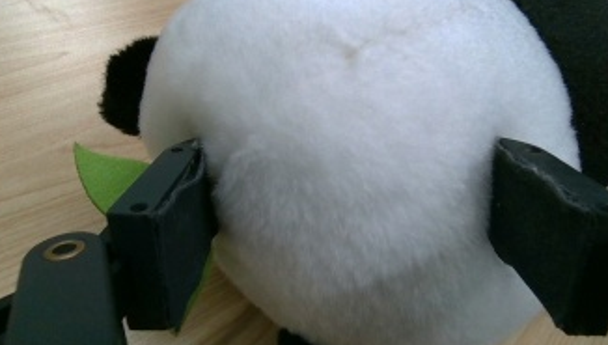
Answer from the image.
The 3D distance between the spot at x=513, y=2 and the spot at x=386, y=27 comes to 4.7 cm.
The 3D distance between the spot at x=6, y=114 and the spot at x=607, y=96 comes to 22.5 cm.
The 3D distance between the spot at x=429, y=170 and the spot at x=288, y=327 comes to 5.0 cm.
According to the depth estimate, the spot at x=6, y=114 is 17.1 cm from the camera.
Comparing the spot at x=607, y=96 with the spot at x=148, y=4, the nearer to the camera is the spot at x=607, y=96.
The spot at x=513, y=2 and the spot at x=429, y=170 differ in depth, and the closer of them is the spot at x=429, y=170.
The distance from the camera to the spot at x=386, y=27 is 10.0 cm.
